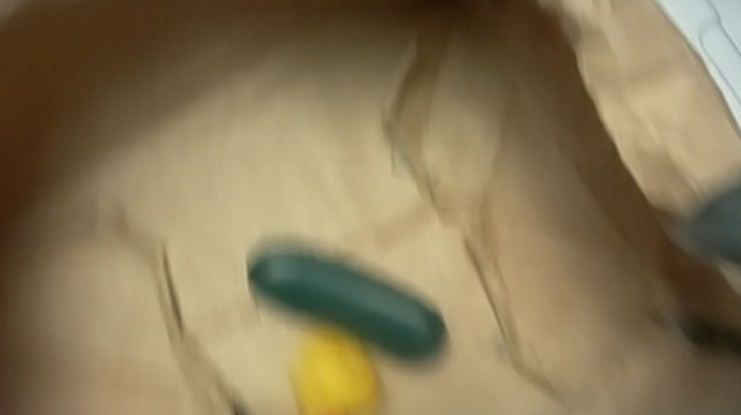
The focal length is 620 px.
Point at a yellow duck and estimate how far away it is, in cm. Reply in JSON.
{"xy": [335, 378], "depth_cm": 21.3}
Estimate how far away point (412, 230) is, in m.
0.235
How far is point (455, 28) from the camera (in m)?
0.235
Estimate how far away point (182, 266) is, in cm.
23.4
